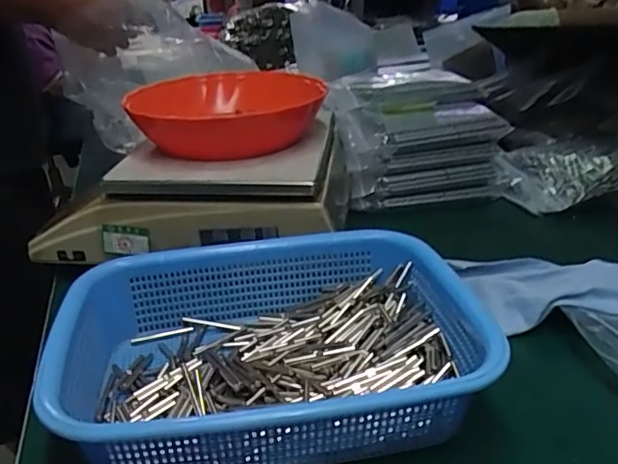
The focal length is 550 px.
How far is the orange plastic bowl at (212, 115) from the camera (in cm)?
59.8
